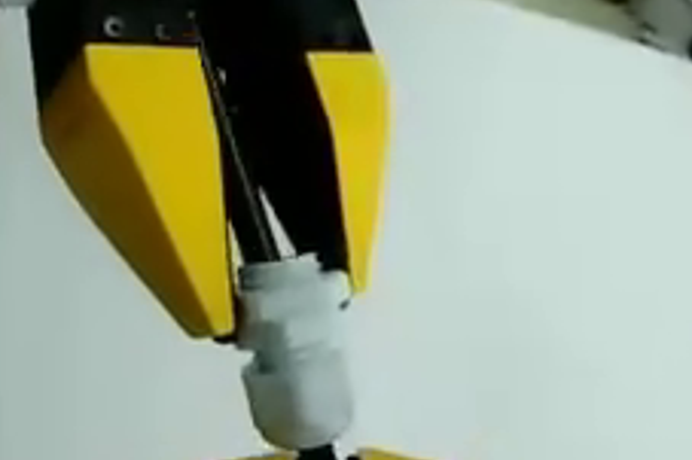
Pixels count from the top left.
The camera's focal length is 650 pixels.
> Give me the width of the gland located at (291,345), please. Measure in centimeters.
1.6 centimeters
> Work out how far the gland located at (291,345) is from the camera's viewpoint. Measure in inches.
3.9 inches
